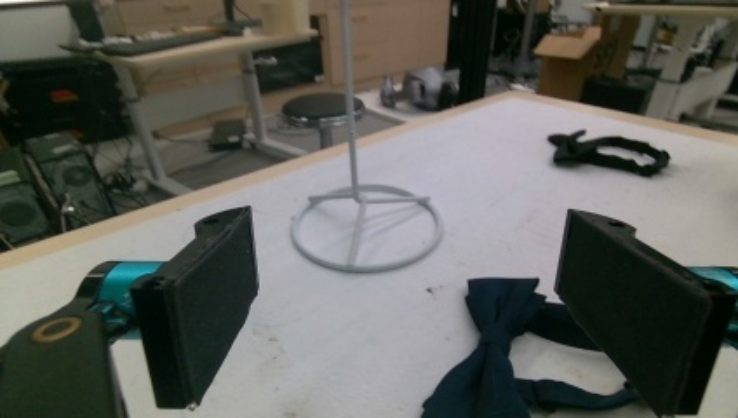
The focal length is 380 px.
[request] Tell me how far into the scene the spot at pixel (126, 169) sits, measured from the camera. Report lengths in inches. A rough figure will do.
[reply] 73 inches.
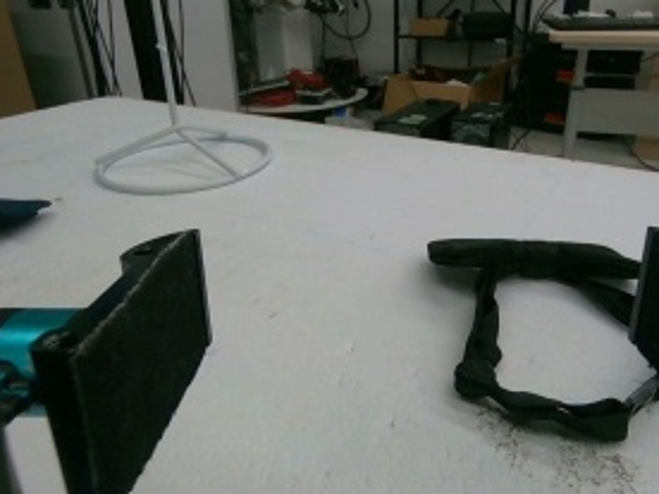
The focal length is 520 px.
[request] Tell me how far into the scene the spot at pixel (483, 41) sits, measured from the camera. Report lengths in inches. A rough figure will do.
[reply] 118 inches.
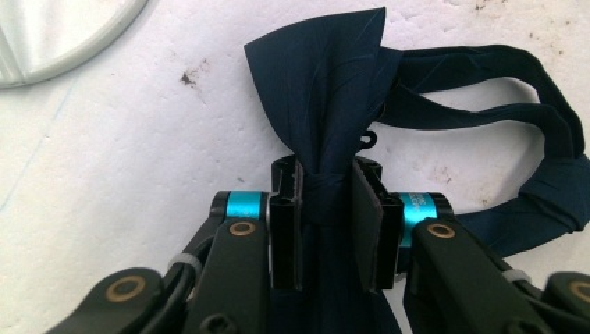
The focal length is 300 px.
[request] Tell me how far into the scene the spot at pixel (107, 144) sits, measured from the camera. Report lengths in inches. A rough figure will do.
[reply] 5 inches.
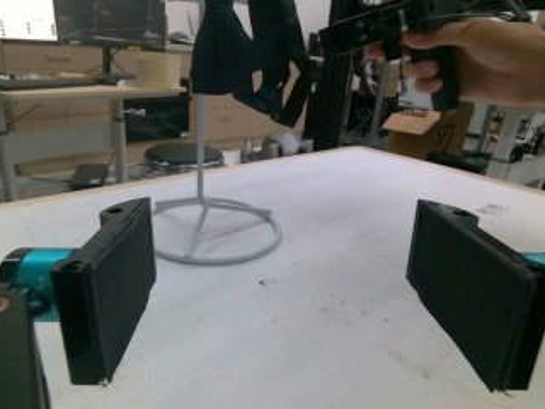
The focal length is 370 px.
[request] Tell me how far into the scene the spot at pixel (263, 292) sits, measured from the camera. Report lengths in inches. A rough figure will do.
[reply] 11 inches.
